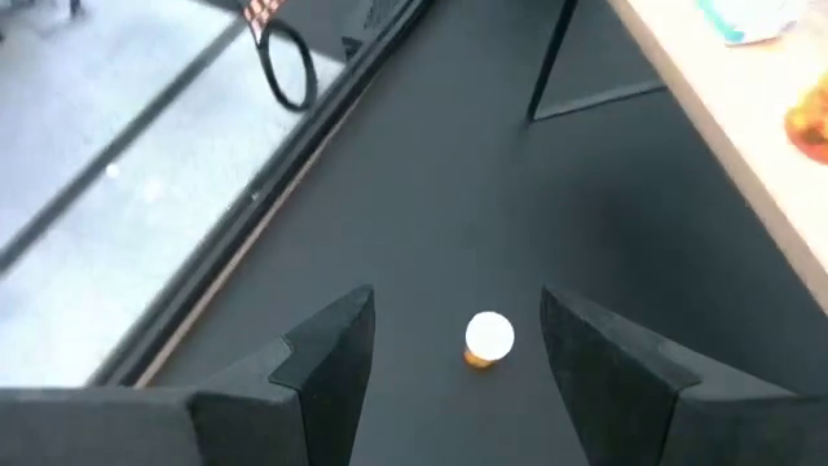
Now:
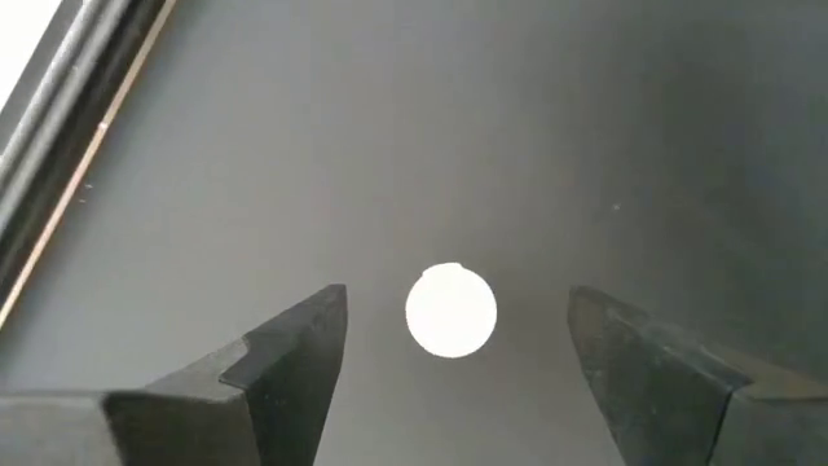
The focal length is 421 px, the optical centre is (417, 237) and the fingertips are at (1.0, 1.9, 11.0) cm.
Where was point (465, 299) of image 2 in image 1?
[496, 331]
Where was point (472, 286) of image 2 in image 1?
[501, 324]
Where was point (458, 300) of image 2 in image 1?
[494, 331]
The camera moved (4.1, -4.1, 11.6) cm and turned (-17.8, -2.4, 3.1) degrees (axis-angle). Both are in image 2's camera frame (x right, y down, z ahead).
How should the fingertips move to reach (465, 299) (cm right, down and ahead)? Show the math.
In image 1: (496, 331)
Lens distortion: small
Corrected for the turn = (496, 331) rotated by (17.8, 2.4, -3.1) degrees = (514, 194)
Parallax in y = 194 - 299 = -105 px
Pixels from centre = 194 - 237 = -43 px
Depth = (focal length * move down - pixels from centre * move ahead) / parallax = (421 * (-4.1) - (-43) * 11.6) / (-105) = (-1726.1 - (-498.8)) / (-105) = -1227.3 / (-105) = 11.7 cm
Right of the camera = (x - centre x) * depth / focal length = (465 - 417) * 11.7 / 421 = 1.3 cm
Down from the camera = (y - centre y) * depth / focal length = (299 - 237) * 11.7 / 421 = 1.7 cm
Offset = (right, down, depth) - fingertips = (1.3, 1.7, 11.7) - (1.0, 1.9, 11.0) = (0.3, -0.2, 0.7) cm
If I closed now, would that point be between the fingertips? maybe
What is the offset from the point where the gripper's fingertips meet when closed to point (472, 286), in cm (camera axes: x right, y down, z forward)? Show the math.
In image 1: (501, 324)
Lens distortion: small
Corrected for the turn = (501, 324) rotated by (17.8, 2.4, -3.1) degrees = (519, 187)
Parallax in y = 187 - 286 = -99 px
Pixels from centre = 187 - 237 = -50 px
Depth = (focal length * move down - pixels from centre * move ahead) / parallax = (421 * (-4.1) - (-50) * 11.6) / (-99) = (-1726.1 - (-580)) / (-99) = -1146.1 / (-99) = 11.6 cm
Right of the camera = (x - centre x) * depth / focal length = (472 - 417) * 11.6 / 421 = 1.5 cm
Down from the camera = (y - centre y) * depth / focal length = (286 - 237) * 11.6 / 421 = 1.4 cm
Offset = (right, down, depth) - fingertips = (1.5, 1.4, 11.6) - (1.0, 1.9, 11.0) = (0.5, -0.5, 0.6) cm
If I closed now, would that point be between the fingertips? maybe
